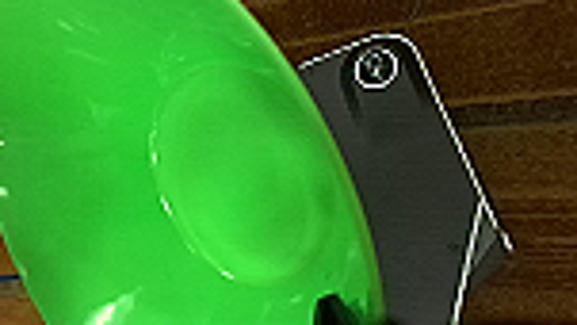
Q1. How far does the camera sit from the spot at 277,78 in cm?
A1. 10.8cm

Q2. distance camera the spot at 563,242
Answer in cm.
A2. 60.7cm

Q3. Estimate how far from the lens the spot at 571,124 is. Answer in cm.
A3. 61.3cm

